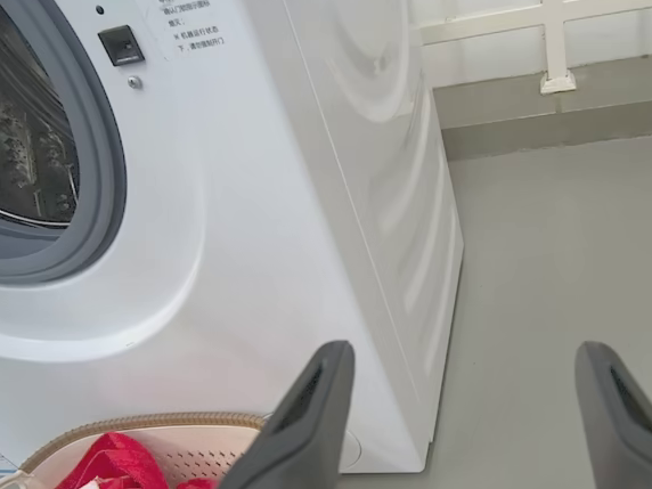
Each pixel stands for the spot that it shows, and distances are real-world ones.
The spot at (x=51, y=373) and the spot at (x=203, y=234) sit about 0.280 m from each other.
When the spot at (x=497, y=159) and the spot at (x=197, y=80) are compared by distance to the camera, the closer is the spot at (x=197, y=80).
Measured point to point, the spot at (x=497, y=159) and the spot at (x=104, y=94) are 0.907 m apart.
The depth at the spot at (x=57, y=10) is 0.415 m.
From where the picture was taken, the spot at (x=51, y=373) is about 0.618 m away.
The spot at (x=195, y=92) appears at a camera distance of 0.391 m.
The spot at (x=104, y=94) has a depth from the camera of 0.438 m.
